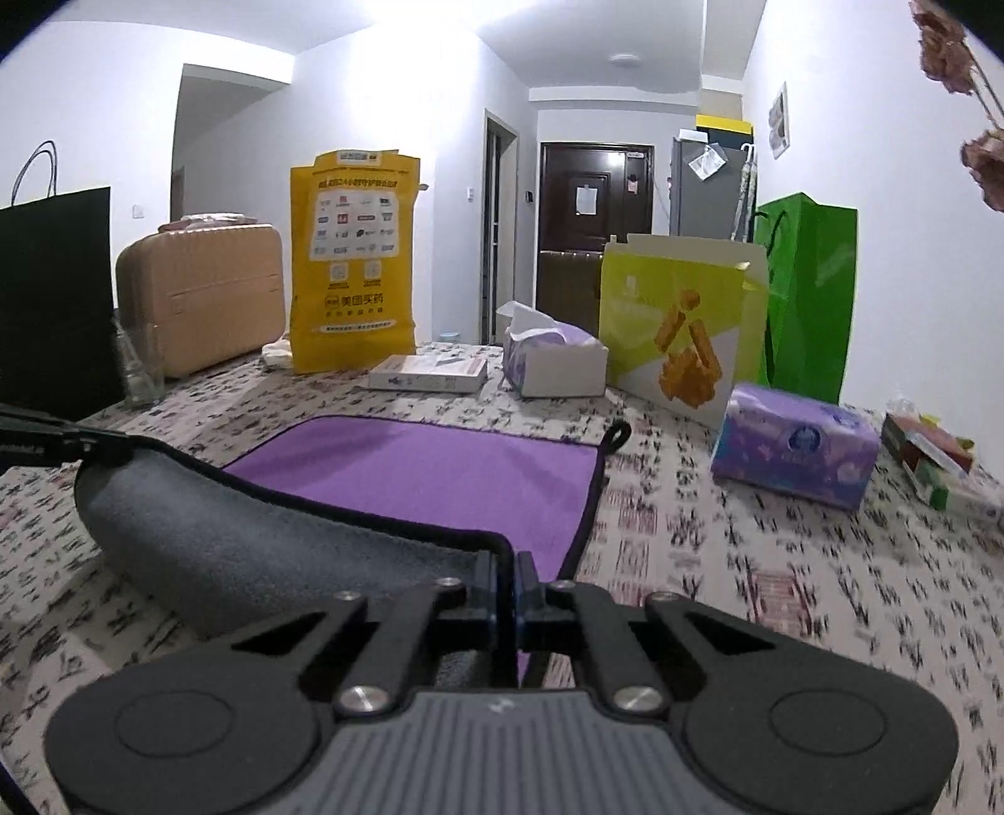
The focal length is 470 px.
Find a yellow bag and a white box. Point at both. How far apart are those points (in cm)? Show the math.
Yellow bag: at (353, 202), depth: about 50.9 cm
White box: at (430, 372), depth: about 52.9 cm
Gap in the image plane: about 24.9 cm
Depth gap = 52.9 - 50.9 = 2.0 cm
Total distance = sqrt(gap in the image plane^2 + depth gap^2) = sqrt(24.9^2 + 2.0^2) = 25.0 cm
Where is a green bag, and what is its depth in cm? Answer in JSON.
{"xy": [810, 241], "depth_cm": 37.9}
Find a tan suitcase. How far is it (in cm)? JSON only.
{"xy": [207, 287], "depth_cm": 58.8}
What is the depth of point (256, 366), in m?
0.661
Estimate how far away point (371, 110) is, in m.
2.452
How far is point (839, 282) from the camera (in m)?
0.383
